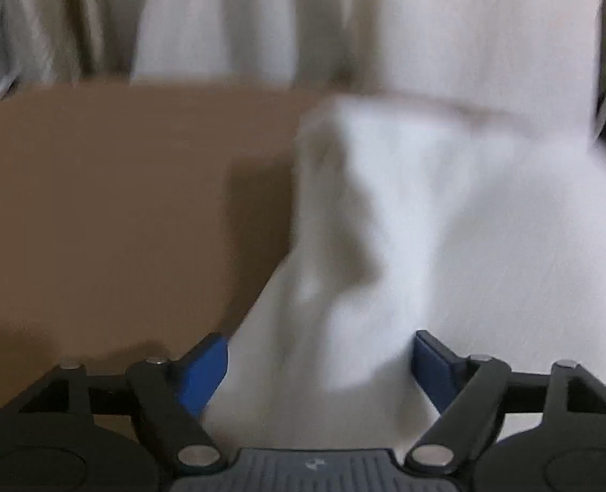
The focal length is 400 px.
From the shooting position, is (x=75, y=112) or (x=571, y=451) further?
(x=75, y=112)

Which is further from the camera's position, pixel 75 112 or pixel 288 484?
pixel 75 112

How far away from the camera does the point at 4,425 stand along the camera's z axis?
0.197ft

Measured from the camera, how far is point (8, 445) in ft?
0.178

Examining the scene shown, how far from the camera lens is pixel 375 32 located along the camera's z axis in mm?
511

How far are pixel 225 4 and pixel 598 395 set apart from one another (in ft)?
2.366

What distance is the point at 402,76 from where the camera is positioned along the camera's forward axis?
538 millimetres

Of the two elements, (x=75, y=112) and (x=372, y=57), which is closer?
(x=75, y=112)

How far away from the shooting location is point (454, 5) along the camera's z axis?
490 millimetres

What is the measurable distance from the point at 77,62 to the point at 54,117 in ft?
2.063

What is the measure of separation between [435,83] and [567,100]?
0.891ft

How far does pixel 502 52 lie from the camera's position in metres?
0.532

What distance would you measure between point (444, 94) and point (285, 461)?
619mm

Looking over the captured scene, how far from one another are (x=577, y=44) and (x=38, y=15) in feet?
3.597

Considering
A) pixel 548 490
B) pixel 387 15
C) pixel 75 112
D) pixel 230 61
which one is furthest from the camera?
pixel 230 61

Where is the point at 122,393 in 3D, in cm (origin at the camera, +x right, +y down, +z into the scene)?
(-4.6, 3.6, 8.7)

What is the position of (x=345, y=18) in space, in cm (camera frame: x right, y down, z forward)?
(6.3, -35.1, 53.5)

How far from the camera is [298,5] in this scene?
1.820 feet

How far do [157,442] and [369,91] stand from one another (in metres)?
0.591

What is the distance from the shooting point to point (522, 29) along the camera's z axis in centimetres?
50.5

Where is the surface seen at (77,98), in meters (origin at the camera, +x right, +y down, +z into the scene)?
(-0.271, -0.178, 0.395)

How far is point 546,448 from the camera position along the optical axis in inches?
2.22

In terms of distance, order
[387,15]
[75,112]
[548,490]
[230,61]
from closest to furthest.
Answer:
[548,490] < [75,112] < [387,15] < [230,61]
